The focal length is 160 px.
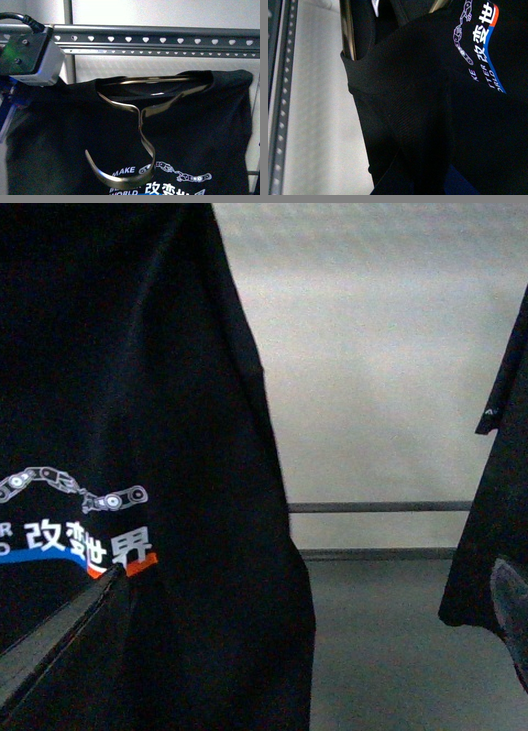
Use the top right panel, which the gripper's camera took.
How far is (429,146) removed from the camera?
67 millimetres

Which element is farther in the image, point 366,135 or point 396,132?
point 366,135

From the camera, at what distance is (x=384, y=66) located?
7.3cm

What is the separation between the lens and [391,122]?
0.07 meters

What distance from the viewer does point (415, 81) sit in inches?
2.61

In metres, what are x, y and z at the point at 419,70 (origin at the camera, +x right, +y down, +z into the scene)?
(0.009, -0.012, 0.067)

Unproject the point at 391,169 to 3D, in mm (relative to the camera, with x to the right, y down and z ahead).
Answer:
(-2, 28, 65)

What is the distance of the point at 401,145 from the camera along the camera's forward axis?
0.220 feet

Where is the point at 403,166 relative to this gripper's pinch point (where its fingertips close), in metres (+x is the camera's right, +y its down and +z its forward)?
(-0.007, 0.006, -0.036)

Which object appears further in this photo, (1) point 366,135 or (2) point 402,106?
(1) point 366,135

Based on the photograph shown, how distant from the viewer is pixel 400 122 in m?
0.07

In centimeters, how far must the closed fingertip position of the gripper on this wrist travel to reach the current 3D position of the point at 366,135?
3.3

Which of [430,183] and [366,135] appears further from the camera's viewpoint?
[366,135]

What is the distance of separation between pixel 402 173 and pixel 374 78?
44 millimetres

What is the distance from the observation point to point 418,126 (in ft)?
0.21

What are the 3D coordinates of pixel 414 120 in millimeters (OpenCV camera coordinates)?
(7, 8, 64)

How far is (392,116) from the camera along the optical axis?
2.70 inches

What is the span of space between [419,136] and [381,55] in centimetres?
3.9

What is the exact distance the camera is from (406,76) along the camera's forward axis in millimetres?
67
